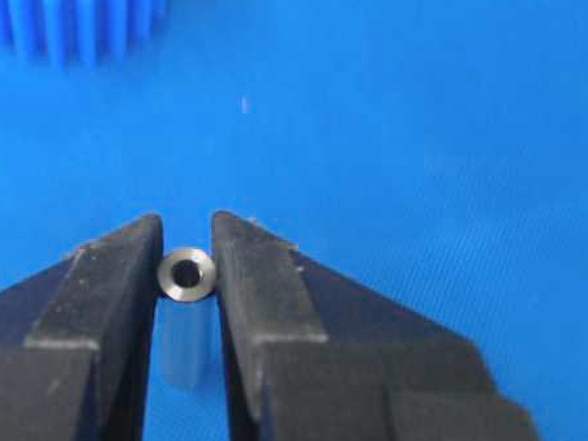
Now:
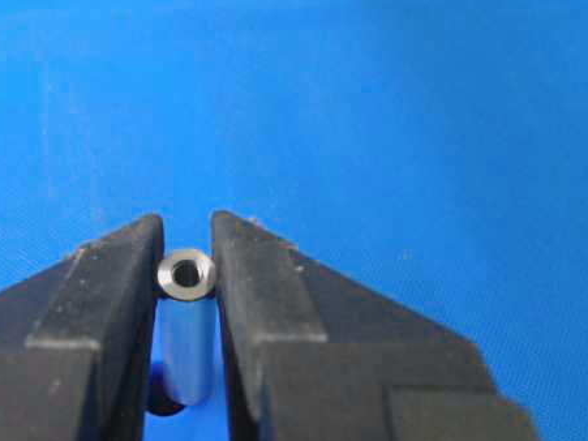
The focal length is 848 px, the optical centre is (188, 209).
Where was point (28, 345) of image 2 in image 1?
on the gripper
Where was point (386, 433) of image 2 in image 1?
on the gripper
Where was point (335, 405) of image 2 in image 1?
on the gripper
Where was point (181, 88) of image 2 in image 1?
out of view
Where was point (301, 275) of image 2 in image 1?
on the gripper
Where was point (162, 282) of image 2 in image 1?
moved
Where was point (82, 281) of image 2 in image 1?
on the gripper
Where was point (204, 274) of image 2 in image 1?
moved
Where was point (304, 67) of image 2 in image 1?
out of view
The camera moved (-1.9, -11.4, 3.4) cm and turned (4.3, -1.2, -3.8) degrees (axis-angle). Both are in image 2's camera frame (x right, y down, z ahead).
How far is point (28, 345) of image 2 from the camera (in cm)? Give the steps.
Match in image 1: it moves with the camera, so can't triangulate
Depth by eye ≈ 8.3 cm
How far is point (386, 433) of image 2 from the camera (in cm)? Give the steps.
Match in image 1: it moves with the camera, so can't triangulate
Depth by eye ≈ 7.2 cm
